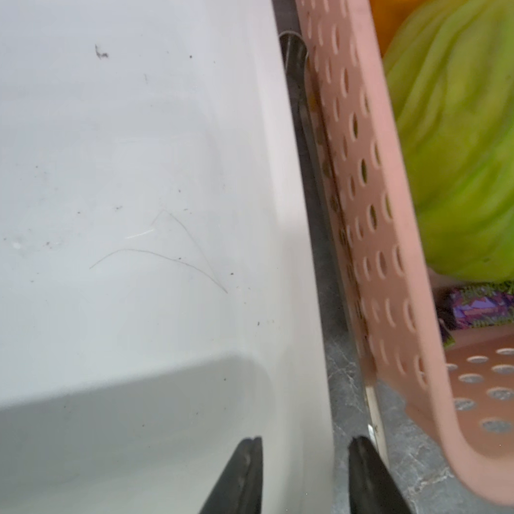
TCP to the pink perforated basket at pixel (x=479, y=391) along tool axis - 21 millimeters
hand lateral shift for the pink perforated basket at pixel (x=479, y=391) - 59 millimeters to the right
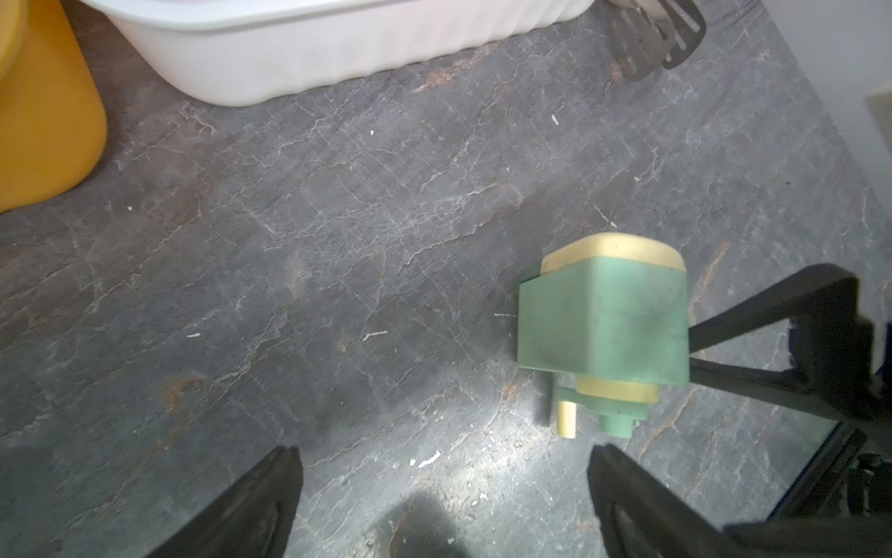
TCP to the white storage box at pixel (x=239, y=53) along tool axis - 107 millimeters
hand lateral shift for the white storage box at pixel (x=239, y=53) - 91 millimeters to the left
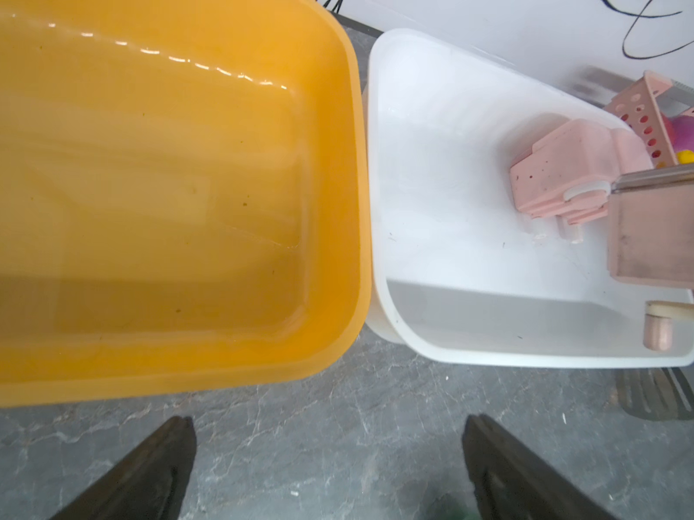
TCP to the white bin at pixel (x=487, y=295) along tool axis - 184 millimeters
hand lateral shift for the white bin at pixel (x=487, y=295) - 162 millimeters to the right
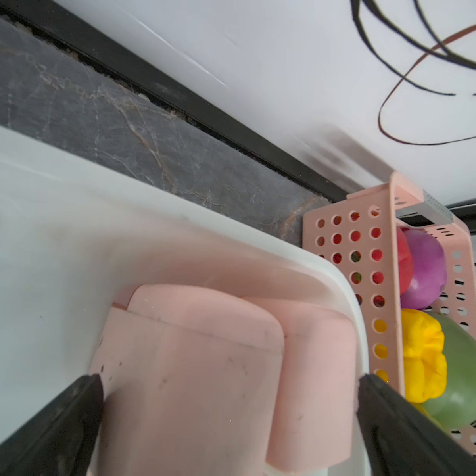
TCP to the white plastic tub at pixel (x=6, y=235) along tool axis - 41 millimeters
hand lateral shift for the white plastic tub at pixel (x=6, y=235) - 99 millimeters to the left
